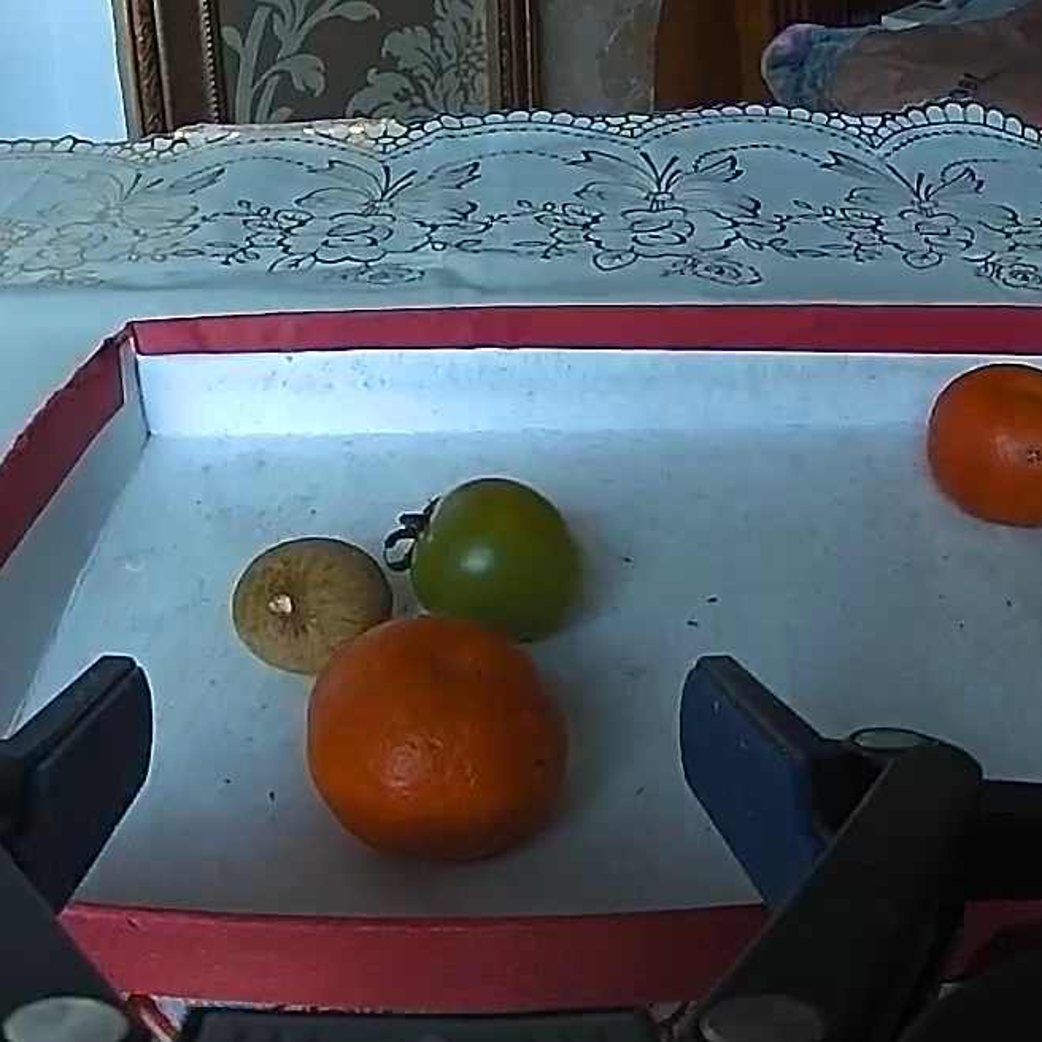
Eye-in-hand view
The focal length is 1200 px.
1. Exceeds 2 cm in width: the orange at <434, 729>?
Yep
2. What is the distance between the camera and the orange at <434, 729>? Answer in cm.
Approx. 18.2 cm
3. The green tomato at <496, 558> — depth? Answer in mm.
Approx. 235 mm
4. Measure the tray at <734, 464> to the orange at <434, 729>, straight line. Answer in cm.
Approx. 14.9 cm
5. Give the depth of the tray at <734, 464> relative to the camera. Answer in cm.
Approx. 30.3 cm
